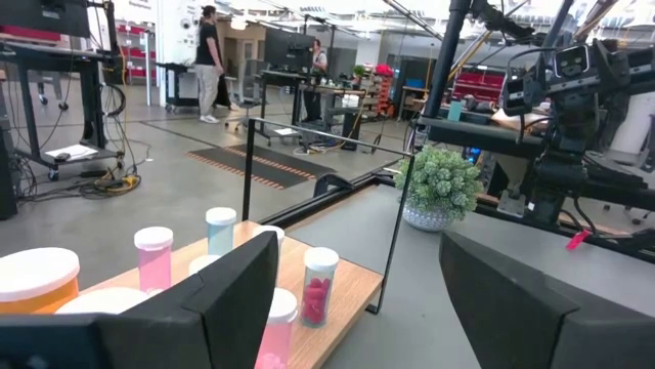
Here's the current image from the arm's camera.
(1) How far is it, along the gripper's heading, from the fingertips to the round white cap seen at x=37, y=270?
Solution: Something like 0.08 meters.
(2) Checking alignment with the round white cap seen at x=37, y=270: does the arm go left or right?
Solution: Easy: left.
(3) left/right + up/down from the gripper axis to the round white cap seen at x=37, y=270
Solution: Shift 0.20 meters to the left and 0.06 meters down.
